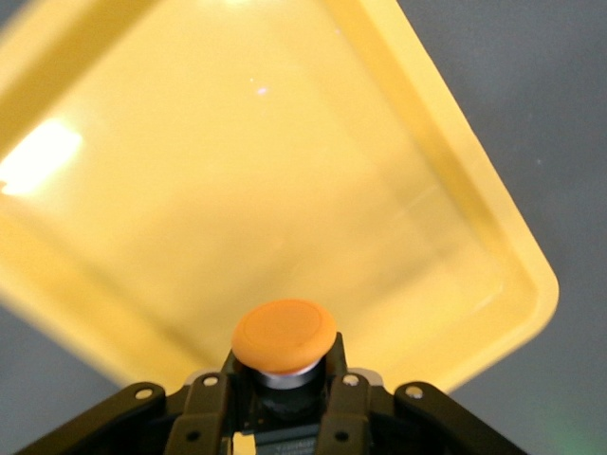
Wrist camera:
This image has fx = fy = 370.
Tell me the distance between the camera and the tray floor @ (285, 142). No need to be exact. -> 0.22m, roughly.
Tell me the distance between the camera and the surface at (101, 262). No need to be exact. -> 0.24m, roughly.
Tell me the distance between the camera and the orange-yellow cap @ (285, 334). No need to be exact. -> 0.13m, roughly.
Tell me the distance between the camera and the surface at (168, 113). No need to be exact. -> 0.21m, roughly.
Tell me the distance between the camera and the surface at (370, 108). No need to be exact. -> 0.22m, roughly.
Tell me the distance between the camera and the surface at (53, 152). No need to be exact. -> 0.21m, roughly.
